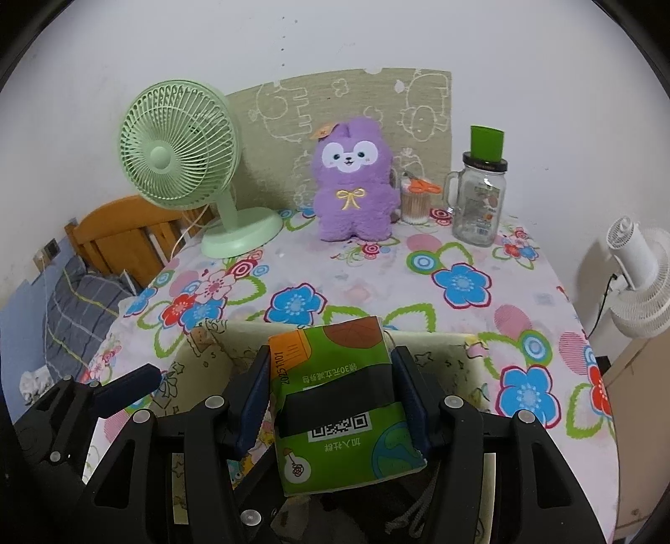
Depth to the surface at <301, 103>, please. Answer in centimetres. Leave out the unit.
39.2
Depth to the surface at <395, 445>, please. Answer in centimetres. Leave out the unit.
7.4
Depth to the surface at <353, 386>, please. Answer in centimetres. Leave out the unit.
9.2
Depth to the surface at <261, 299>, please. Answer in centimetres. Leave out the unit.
33.4
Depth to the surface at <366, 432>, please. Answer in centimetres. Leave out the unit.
7.8
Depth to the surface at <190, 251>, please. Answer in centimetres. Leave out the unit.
46.9
